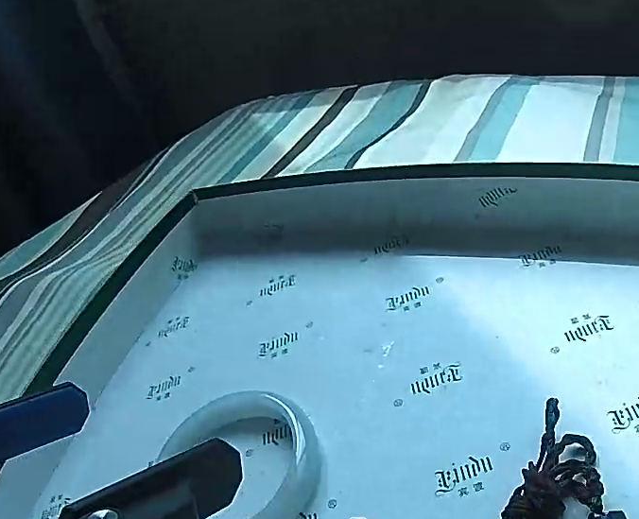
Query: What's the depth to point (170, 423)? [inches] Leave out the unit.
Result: 9.4
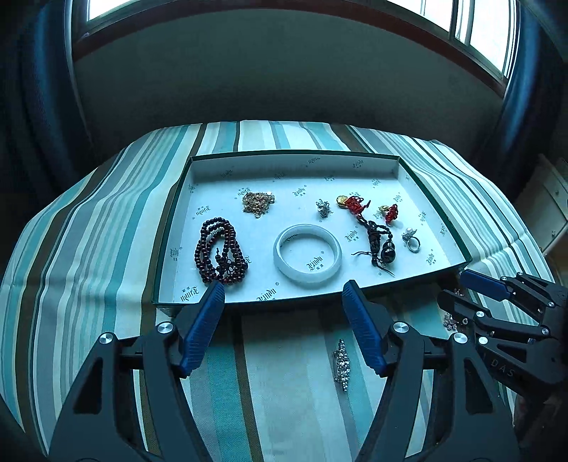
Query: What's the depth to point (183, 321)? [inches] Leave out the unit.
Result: 3.1
